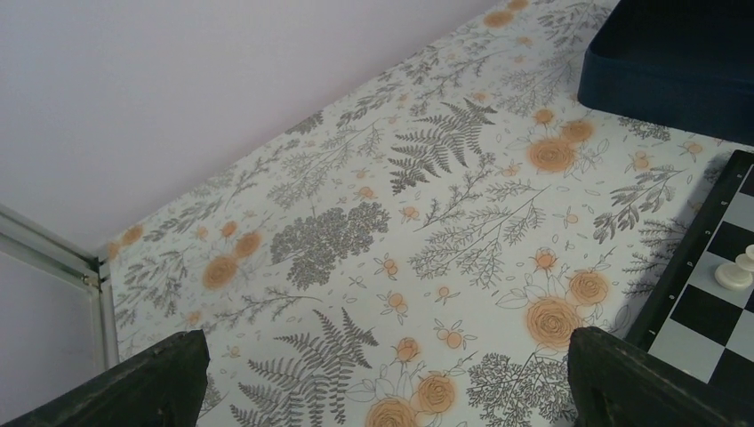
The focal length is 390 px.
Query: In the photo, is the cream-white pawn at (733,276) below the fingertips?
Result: no
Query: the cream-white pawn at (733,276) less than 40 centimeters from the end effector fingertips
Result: yes
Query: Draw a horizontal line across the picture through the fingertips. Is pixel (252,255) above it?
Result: yes
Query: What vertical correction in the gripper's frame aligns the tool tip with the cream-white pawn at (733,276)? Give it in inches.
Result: down by 3.0 inches
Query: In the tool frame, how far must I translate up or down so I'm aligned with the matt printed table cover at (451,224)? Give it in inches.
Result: down by 3.7 inches
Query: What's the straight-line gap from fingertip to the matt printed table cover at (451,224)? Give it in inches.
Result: 11.1 inches
